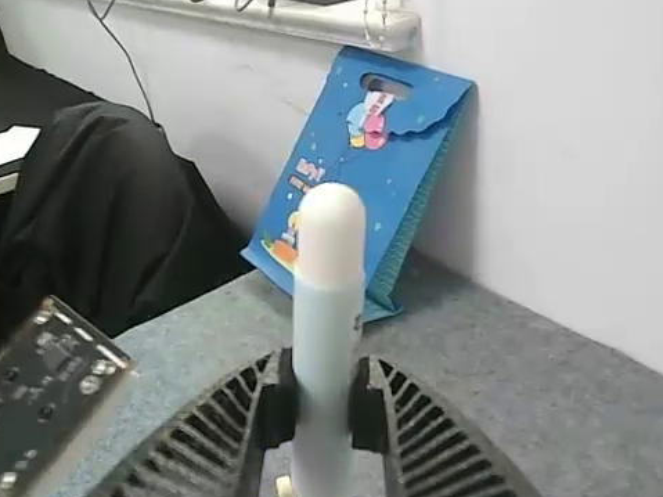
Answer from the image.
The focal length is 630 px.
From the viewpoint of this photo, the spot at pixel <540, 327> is 57.6 cm away.
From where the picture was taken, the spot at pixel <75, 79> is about 153.8 cm away.
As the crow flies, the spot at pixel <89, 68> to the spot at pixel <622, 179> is 125.6 cm.
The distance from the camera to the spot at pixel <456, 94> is 57.2 cm.
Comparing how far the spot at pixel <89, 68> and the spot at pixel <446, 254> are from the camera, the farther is the spot at pixel <89, 68>.
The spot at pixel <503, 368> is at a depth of 54.2 cm.
